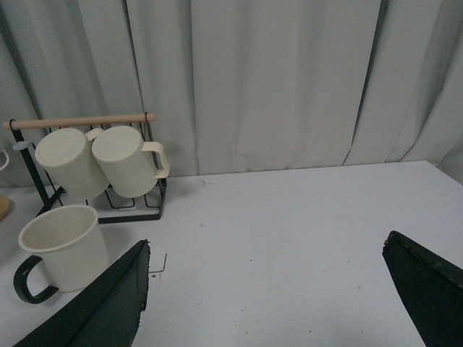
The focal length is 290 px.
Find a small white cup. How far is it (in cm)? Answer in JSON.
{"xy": [123, 155], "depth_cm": 42.6}
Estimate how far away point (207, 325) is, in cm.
35.0
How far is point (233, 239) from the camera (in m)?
0.481
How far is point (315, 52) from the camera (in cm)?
51.5
